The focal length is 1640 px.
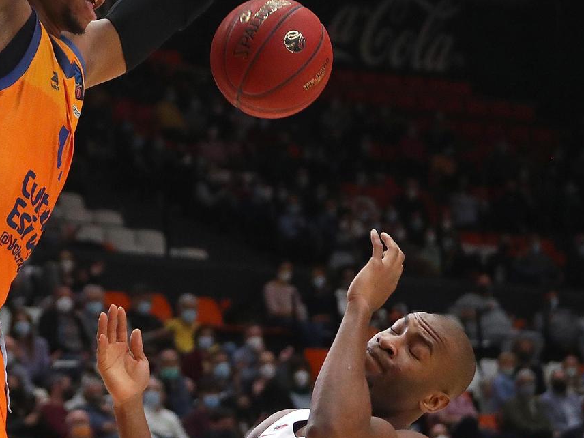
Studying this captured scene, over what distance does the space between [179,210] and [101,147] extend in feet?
3.91

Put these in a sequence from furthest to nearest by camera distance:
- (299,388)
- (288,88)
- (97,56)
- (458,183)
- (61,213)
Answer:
(458,183) → (61,213) → (299,388) → (288,88) → (97,56)

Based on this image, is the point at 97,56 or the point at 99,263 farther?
the point at 99,263

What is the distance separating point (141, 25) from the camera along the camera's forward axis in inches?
148

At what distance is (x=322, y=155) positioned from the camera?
2132 cm

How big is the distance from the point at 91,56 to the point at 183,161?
1603 centimetres

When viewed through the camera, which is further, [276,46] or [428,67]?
[428,67]

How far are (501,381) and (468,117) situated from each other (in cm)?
897

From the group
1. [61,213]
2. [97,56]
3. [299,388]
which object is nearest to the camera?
[97,56]

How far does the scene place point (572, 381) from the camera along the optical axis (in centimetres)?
1629

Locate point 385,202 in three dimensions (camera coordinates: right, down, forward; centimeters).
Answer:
(117, -21, 2094)

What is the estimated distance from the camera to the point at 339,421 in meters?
3.29

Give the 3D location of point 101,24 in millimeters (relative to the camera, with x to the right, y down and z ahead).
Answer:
(-427, -438, 3654)

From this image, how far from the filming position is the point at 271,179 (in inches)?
798

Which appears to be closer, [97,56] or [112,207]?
[97,56]

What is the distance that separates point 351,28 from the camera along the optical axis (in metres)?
23.6

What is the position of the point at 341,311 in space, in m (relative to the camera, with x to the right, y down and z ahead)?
(0.50, 0.93, 16.78)

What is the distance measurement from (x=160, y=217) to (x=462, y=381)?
15.4 m

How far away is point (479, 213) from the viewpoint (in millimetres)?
21711

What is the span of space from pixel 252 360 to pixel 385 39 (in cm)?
1001

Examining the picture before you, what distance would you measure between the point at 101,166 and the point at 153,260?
2726 mm

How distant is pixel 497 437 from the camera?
1525cm

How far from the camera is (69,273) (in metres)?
14.7
